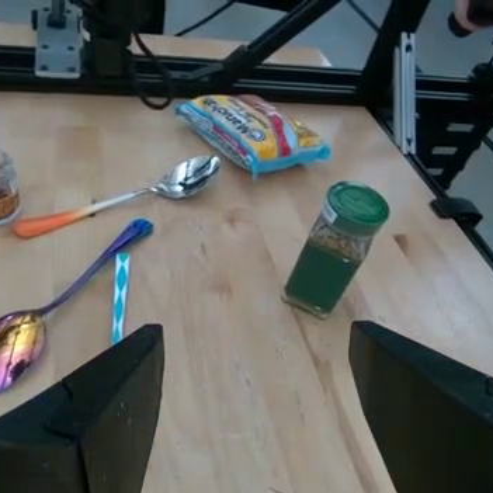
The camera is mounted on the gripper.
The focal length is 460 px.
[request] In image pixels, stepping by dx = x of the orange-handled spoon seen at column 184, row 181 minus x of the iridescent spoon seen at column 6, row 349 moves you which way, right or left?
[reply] right
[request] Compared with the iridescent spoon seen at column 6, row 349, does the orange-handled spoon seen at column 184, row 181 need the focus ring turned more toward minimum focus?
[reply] no
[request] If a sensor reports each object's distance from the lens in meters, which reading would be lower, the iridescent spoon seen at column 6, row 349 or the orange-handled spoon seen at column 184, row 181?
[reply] the iridescent spoon
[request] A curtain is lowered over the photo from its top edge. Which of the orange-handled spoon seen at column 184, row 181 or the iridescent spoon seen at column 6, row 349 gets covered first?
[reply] the orange-handled spoon
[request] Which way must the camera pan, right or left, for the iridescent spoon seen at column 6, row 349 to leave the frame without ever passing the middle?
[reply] right
